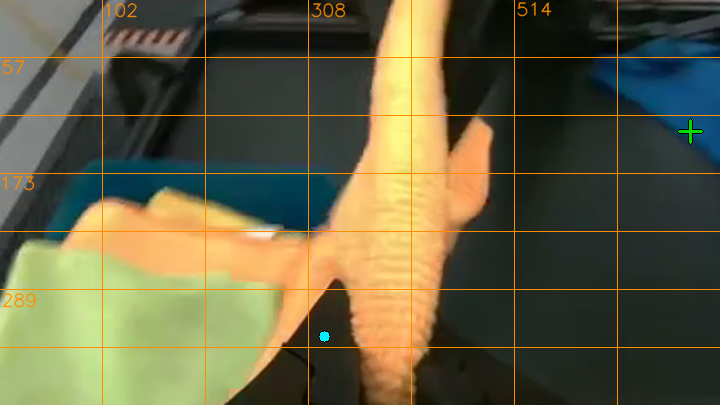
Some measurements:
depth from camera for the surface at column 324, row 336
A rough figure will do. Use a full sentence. The range from the camera to the surface at column 324, row 336 is 0.08m.
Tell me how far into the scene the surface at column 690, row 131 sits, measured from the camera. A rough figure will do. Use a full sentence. The camera's distance to the surface at column 690, row 131 comes out to 0.44m.
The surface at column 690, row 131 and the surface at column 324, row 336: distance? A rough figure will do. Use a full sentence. A straight line from the surface at column 690, row 131 to the surface at column 324, row 336 would be 0.46m long.
